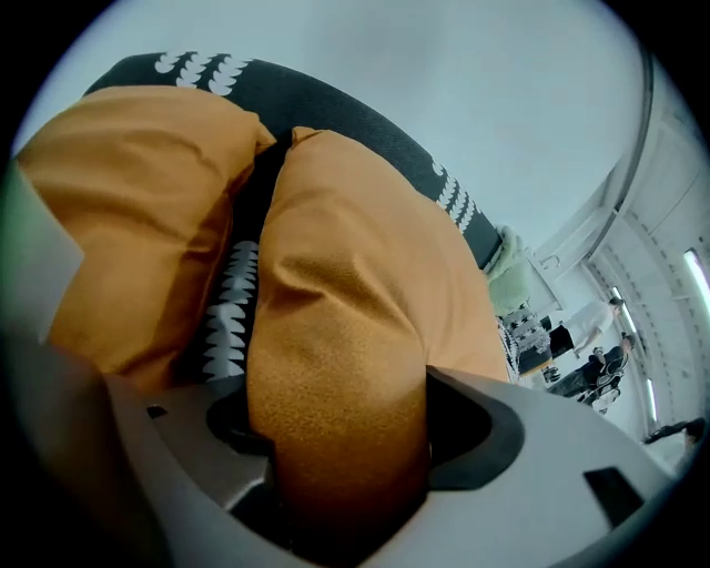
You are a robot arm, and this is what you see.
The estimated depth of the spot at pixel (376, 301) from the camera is eighty-eight millimetres.
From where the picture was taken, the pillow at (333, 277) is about eighty-nine millimetres away.
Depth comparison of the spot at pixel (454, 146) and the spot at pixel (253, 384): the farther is the spot at pixel (454, 146).
